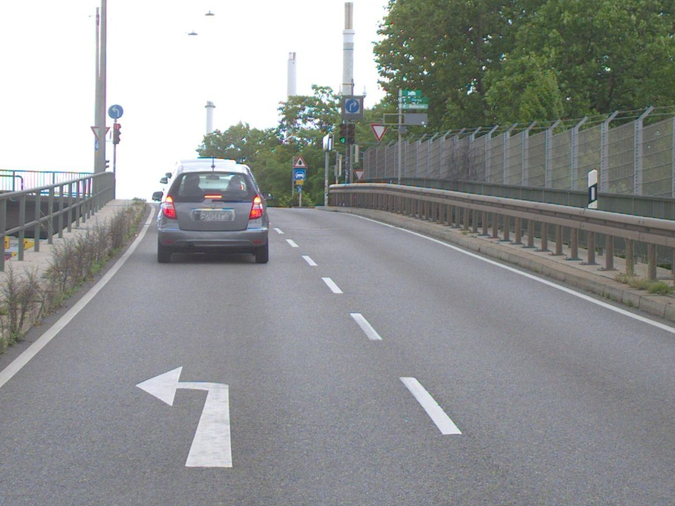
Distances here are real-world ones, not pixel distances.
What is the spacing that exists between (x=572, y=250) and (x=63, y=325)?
13.2m

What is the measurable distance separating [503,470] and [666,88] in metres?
48.3

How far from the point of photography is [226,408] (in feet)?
41.9

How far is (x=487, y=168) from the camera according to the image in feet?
152

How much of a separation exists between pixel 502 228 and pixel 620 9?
1962cm

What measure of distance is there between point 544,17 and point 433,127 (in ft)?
19.1

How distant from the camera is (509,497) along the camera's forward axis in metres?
9.45

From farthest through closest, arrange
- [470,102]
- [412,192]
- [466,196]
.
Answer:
[470,102]
[412,192]
[466,196]

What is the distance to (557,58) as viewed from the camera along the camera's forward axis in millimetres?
55320

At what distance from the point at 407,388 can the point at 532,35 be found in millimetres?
46518

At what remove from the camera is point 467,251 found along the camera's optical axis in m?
34.5

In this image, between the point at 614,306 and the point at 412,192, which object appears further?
the point at 412,192

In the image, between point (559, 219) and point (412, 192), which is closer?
point (559, 219)

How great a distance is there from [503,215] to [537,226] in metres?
3.94

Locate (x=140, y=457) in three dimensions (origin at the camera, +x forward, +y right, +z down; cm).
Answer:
(1067, -110, 114)

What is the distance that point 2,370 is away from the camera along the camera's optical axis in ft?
48.2

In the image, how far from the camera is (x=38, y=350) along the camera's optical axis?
54.2 feet

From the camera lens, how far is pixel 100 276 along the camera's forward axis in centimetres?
2470

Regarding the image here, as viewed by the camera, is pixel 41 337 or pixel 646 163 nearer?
pixel 41 337

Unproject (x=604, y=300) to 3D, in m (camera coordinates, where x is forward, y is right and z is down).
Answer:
(23.32, 3.25, 0.57)

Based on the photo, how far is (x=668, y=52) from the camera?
56725 millimetres

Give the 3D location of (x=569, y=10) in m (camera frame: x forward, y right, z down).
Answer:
(57.02, 6.92, -7.18)

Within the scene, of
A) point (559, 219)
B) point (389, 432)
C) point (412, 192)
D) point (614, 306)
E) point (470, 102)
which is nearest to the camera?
point (389, 432)
